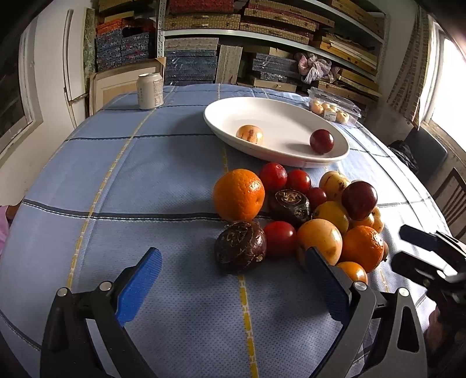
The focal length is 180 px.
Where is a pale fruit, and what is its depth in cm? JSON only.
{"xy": [334, 181], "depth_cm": 17.8}
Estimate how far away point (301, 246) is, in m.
0.13
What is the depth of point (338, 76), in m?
1.00
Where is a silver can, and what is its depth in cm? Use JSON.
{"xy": [149, 84], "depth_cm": 31.2}
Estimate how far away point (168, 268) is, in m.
0.13
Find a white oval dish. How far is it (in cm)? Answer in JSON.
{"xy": [287, 125], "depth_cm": 33.9}
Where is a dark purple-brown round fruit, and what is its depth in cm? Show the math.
Position in the image: (240, 247)
Edge pixels: (214, 255), (265, 238)
Size in the image = √((265 - 214)² + (255 - 238)²) = 54 px
True size ≈ 3.9 cm
Depth = focal length × true size / size in the image = 180 × 3.9 / 54 = 13.0 cm
